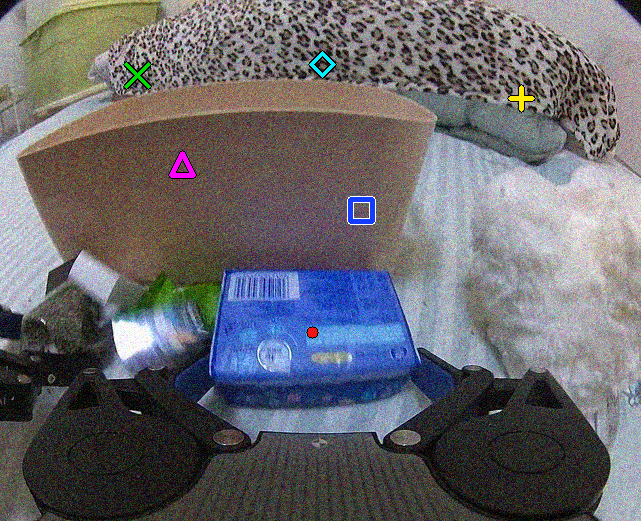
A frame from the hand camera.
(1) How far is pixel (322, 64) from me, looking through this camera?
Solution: about 20.2 inches
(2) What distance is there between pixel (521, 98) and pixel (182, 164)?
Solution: about 24.2 inches
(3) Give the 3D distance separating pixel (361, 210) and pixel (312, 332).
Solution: about 2.8 inches
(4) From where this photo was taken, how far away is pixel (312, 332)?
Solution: about 5.4 inches
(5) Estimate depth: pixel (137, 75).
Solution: about 24.5 inches
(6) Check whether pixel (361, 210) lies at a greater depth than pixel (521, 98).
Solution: no
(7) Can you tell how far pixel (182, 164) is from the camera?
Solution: about 5.1 inches
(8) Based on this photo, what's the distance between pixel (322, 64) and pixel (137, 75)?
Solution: about 23.4 inches
